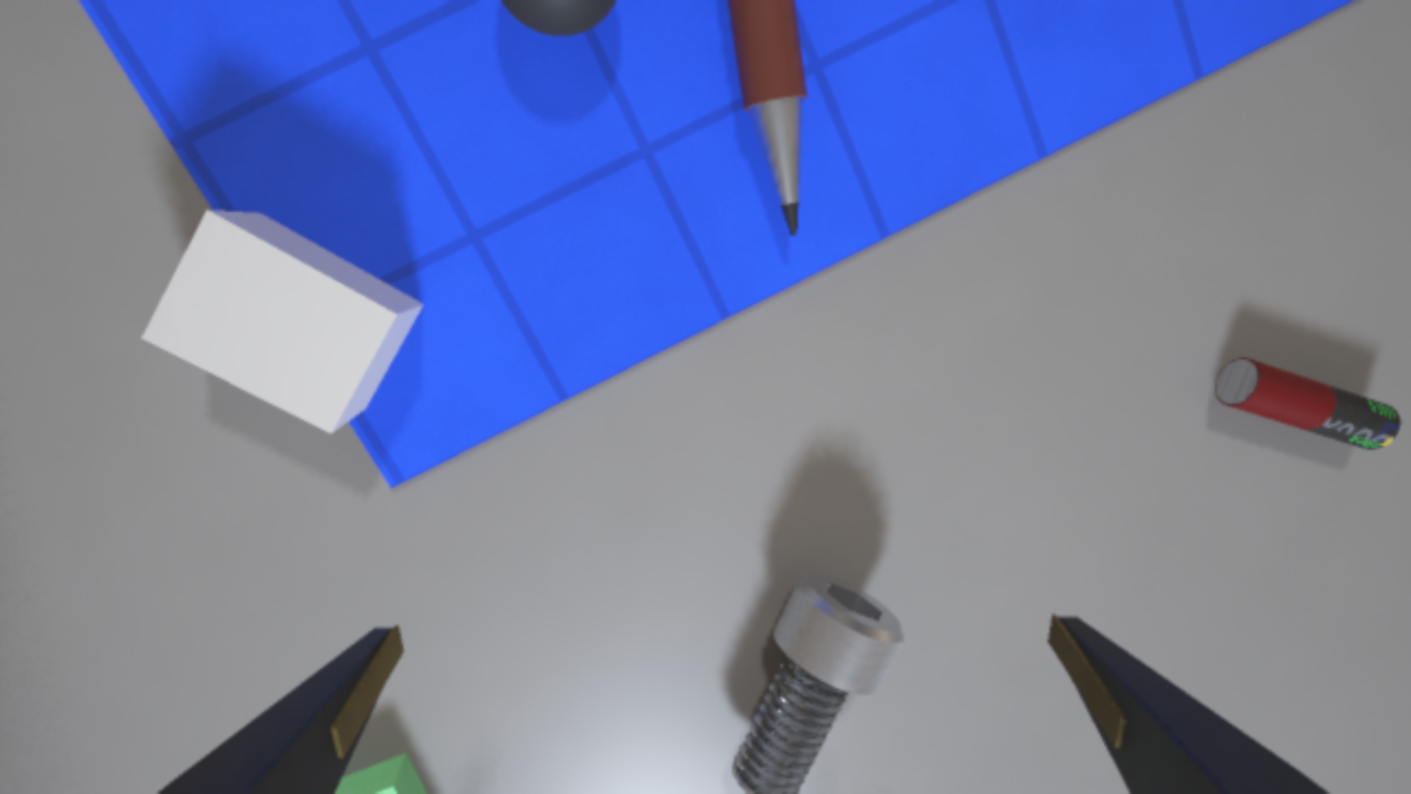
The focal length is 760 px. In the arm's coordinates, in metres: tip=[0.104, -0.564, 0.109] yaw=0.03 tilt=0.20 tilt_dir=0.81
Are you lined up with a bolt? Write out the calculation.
Bolt: pixel (808, 689)
Where the gripper would land: (665, 442)
Error right in the picture: about 0.034 m
Error up in the picture: about -0.063 m
Picture right, in the arm's axes = (cos(yaw), sin(yaw)) = (cos(0.03), sin(0.03)) = (1.000, 0.030)
Picture up, in the arm's axes = (-sin(yaw), cos(yaw)) = (-0.030, 1.000)
Move = error right * picture right + error up * picture up = 0.034 * (1.000, 0.030) + (-0.063) * (-0.030, 1.000) = (0.036, -0.062) m
New position = tip + move = (0.104, -0.564) + (0.036, -0.062) = (0.140, -0.626) m
Distance to move = sqrt(0.036^2 + (-0.062)^2) = 0.072 m
Lined up (within 0.02 m)? 0.072 >= 0.02, so no
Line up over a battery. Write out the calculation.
Battery: pixel (1306, 404)
Where the gripper would land: (665, 442)
Error right in the picture: about 0.177 m
Error up in the picture: about 0.005 m
Picture right, in the arm's axes = (cos(yaw), sin(yaw)) = (cos(0.03), sin(0.03)) = (1.000, 0.030)
Picture up, in the arm's axes = (-sin(yaw), cos(yaw)) = (-0.030, 1.000)
Move = error right * picture right + error up * picture up = 0.177 * (1.000, 0.030) + 0.005 * (-0.030, 1.000) = (0.177, 0.010) m
New position = tip + move = (0.104, -0.564) + (0.177, 0.010) = (0.281, -0.554) m
Distance to move = sqrt(0.177^2 + 0.010^2) = 0.177 m
Already lined up (within 0.02 m)? 0.177 >= 0.02, so no
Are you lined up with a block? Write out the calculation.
Block: pixel (281, 318)
Where the gripper would land: (665, 442)
Error right in the picture: about -0.082 m
Error up in the picture: about 0.038 m
Picture right, in the arm's axes = (cos(yaw), sin(yaw)) = (cos(0.03), sin(0.03)) = (1.000, 0.030)
Picture up, in the arm's axes = (-sin(yaw), cos(yaw)) = (-0.030, 1.000)
Move = error right * picture right + error up * picture up = -0.082 * (1.000, 0.030) + 0.038 * (-0.030, 1.000) = (-0.083, 0.036) m
New position = tip + move = (0.104, -0.564) + (-0.083, 0.036) = (0.021, -0.528) m
Distance to move = sqrt((-0.083)^2 + 0.036^2) = 0.090 m
Lined up (within 0.02 m)? 0.090 >= 0.02, so no
